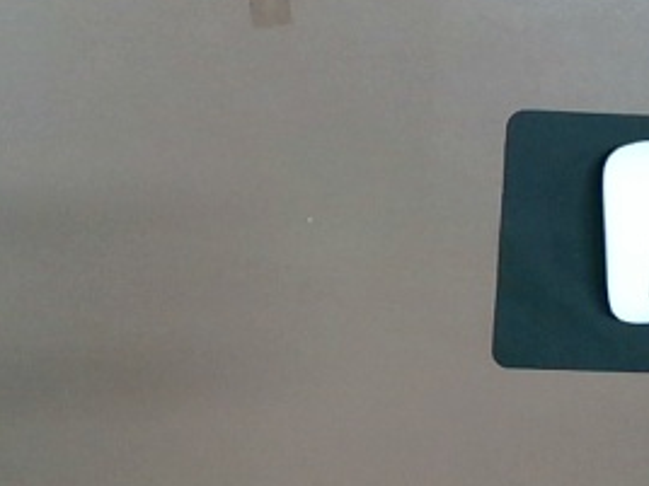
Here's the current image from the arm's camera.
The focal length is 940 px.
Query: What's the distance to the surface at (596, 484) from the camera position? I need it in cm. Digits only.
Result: 61.2
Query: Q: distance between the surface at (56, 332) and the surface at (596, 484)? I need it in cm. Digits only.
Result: 36.5
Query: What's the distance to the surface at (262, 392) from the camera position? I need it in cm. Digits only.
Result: 60.7
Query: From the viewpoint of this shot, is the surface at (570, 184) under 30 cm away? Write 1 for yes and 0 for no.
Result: 0
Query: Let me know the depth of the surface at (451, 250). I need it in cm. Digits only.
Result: 58.4
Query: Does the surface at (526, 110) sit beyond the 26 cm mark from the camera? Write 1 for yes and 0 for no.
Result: 1
